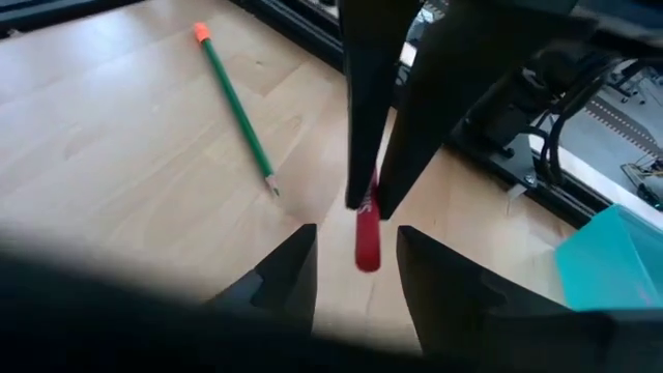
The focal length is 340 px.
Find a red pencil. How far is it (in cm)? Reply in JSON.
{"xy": [367, 245], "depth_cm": 11.0}
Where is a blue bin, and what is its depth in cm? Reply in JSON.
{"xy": [608, 257], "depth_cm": 26.9}
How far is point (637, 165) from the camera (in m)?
3.205
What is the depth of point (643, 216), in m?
0.489
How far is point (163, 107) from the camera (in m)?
0.236
